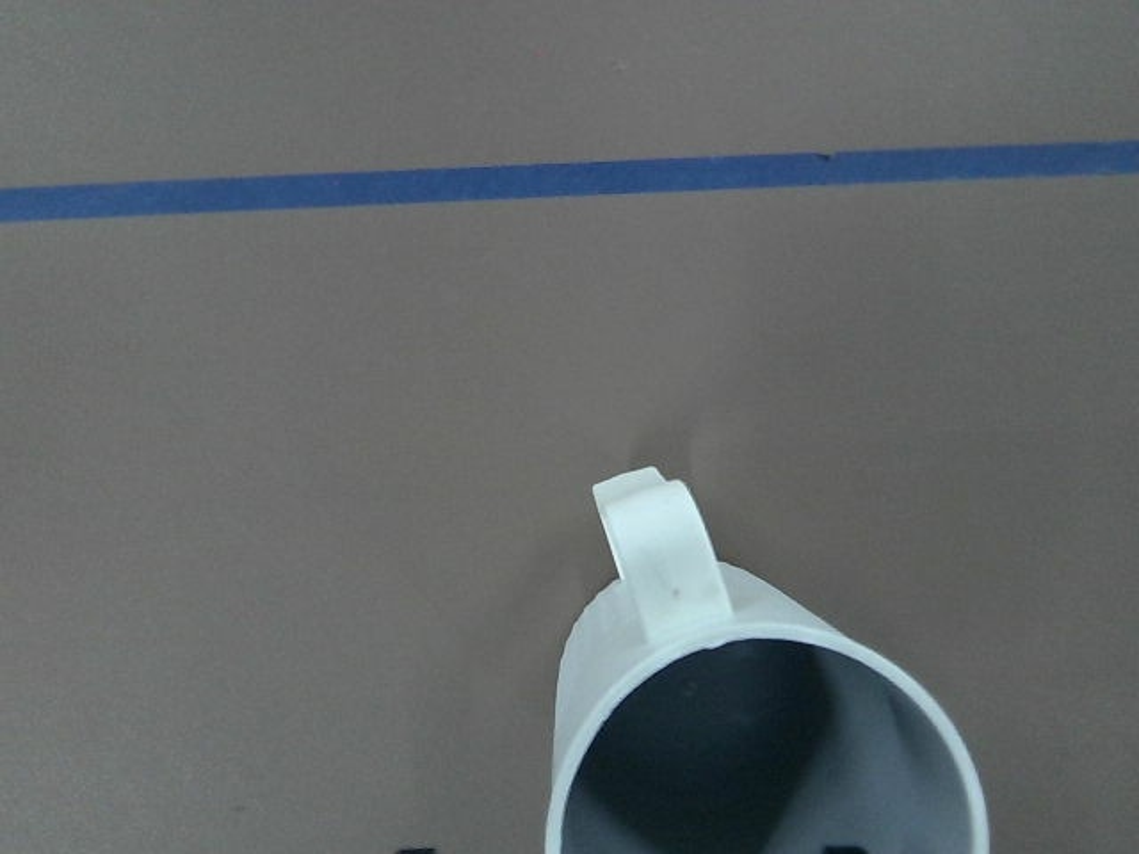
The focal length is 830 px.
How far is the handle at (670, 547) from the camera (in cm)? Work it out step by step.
True size ≈ 1.9 cm
Edges: (618, 565), (707, 535)
Apparent size = √((707 − 618)² + (565 − 535)²) = 94 px
Distance from the camera = focal length × true size ÷ apparent size = 830 × 1.9 ÷ 94 = 16.8 cm
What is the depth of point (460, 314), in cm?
24.5
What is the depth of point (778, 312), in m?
0.246
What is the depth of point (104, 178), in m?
0.244
